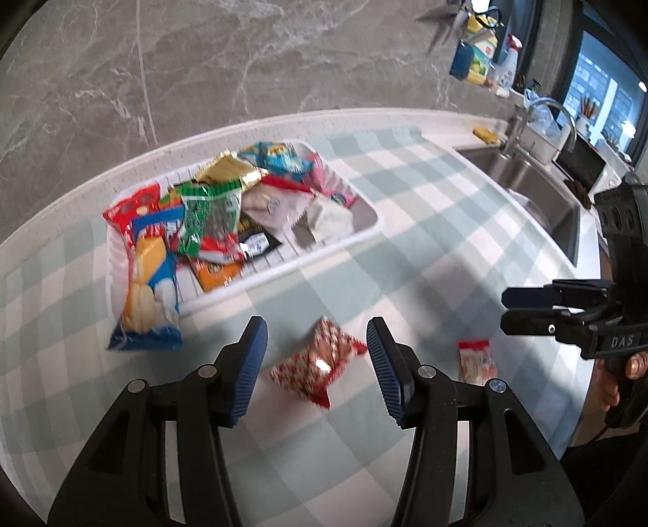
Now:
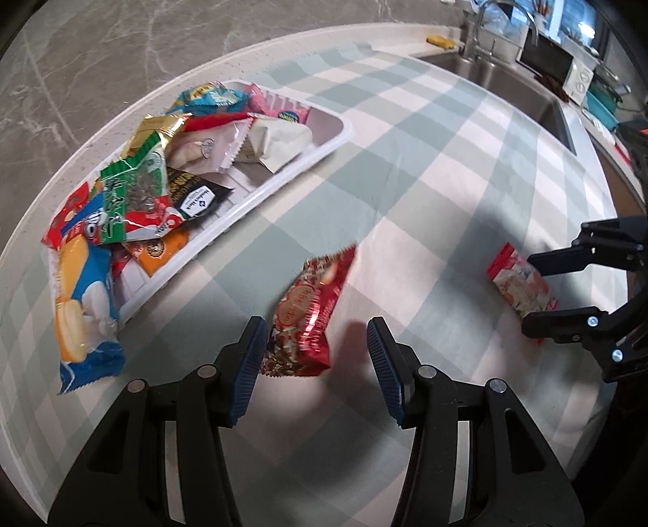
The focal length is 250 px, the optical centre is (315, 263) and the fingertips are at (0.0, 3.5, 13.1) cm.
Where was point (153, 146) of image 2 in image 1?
[233, 189]
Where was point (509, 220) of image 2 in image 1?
[483, 320]
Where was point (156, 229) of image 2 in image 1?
[223, 257]
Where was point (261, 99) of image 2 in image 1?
[320, 173]
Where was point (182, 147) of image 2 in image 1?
[251, 194]
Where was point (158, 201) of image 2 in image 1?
[229, 236]
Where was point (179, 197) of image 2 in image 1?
[243, 237]
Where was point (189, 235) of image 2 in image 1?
[242, 267]
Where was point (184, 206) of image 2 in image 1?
[245, 244]
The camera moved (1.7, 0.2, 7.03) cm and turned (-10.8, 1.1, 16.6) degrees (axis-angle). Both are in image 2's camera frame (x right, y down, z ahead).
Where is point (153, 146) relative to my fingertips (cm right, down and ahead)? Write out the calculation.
Same point in image 1: (233, 189)
Lens distortion: too large to triangulate
Depth ≈ 15.4 cm
Right of the camera ≈ -13.1 cm
Down from the camera ≈ -9.5 cm
From the fingertips = (right, down, depth) − fingertips = (-13.1, -9.5, 15.4) − (0.0, 3.5, 13.1) = (-13.1, -13.0, 2.3) cm
Between the fingers? no
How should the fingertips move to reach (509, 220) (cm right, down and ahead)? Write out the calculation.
Same point in image 1: (483, 320)
Lens distortion: too large to triangulate
Depth ≈ 19.6 cm
Right of the camera ≈ 19.8 cm
Down from the camera ≈ -4.4 cm
From the fingertips = (right, down, depth) − fingertips = (19.8, -4.4, 19.6) − (0.0, 3.5, 13.1) = (19.8, -7.9, 6.5) cm
Between the fingers? no
